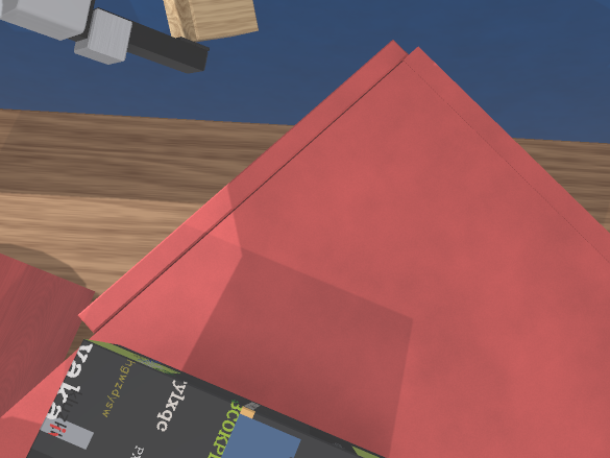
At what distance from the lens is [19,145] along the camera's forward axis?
2.507 feet

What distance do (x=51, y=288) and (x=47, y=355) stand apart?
0.278ft

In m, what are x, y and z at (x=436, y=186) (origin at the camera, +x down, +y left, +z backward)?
(-0.026, -0.079, -0.421)

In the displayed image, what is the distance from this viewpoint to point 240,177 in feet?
1.384

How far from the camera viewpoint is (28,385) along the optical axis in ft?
2.130

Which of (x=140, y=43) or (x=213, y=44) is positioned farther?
(x=213, y=44)

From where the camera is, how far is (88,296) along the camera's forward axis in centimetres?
71.4

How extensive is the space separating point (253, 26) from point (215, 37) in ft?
0.096

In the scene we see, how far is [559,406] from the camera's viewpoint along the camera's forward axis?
15.51 inches

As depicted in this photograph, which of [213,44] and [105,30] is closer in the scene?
[105,30]

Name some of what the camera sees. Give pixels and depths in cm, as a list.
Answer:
- block (209,7): 43.2 cm

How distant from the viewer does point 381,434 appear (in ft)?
1.284

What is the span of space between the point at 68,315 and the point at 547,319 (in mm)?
459

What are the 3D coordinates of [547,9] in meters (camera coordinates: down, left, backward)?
(-0.258, -0.287, -0.819)

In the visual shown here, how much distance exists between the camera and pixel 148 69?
105.8cm

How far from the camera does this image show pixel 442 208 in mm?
418

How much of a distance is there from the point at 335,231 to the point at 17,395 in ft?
1.234
